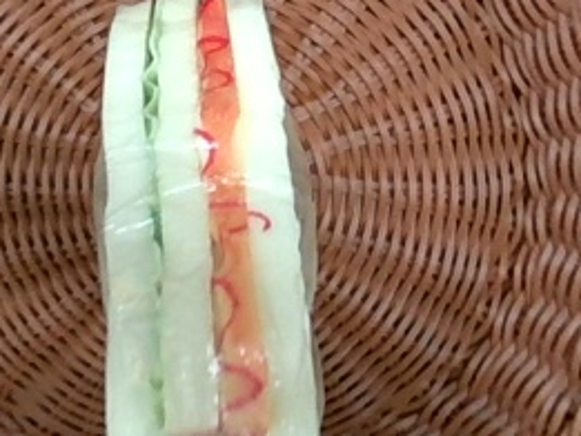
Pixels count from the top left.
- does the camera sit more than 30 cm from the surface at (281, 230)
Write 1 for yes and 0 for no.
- 0
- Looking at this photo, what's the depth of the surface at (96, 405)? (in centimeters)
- ~30.6 cm
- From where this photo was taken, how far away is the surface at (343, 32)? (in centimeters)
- ~28.4 cm
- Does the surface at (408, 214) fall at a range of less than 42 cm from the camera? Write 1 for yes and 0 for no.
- 1
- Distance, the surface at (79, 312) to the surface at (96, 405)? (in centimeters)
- ~3.5 cm
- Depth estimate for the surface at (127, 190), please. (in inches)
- ~8.7 in
